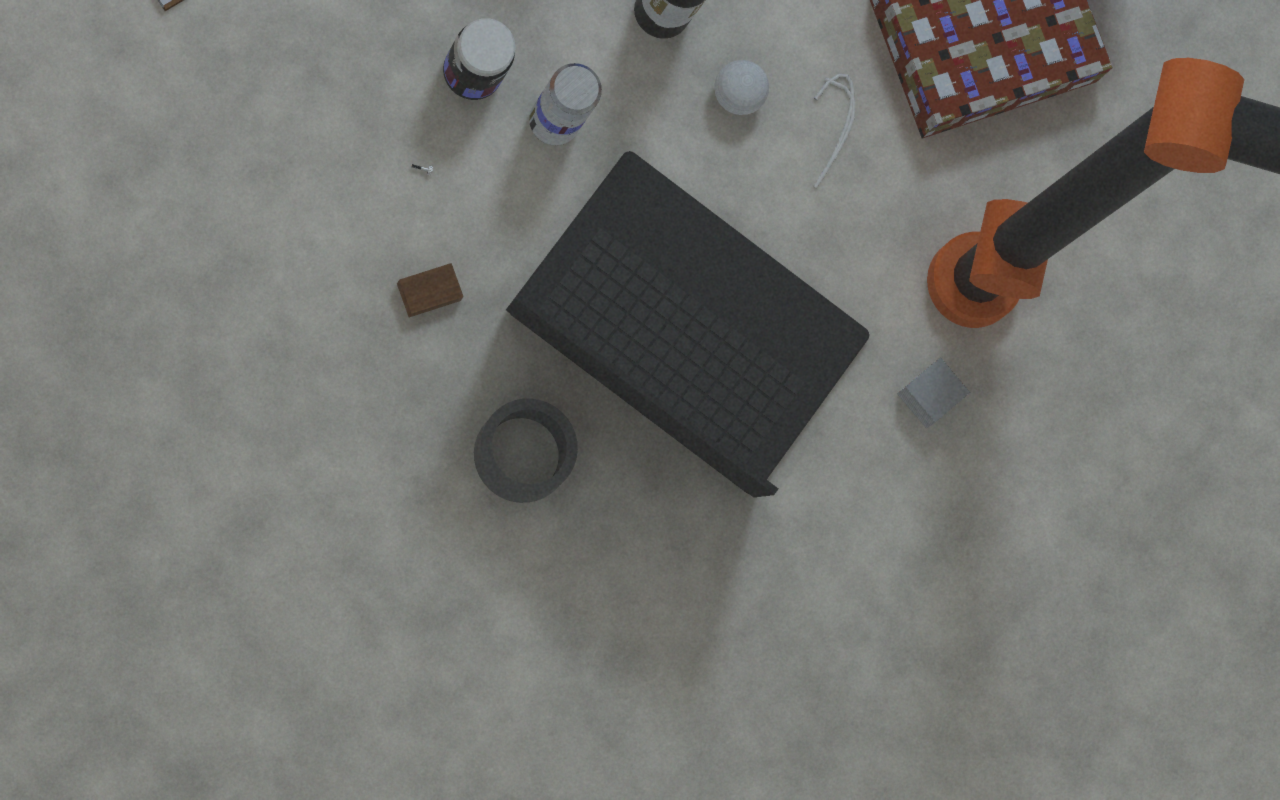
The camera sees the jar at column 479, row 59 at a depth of 4.2 m.
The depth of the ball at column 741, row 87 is 4.3 m.
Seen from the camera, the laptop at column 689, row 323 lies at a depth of 4.3 m.
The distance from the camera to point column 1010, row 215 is 4.1 m.
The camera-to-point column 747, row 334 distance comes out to 4.3 m.
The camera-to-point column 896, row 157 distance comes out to 4.3 m.
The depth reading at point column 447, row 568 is 4.2 m.
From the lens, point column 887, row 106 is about 4.3 m away.
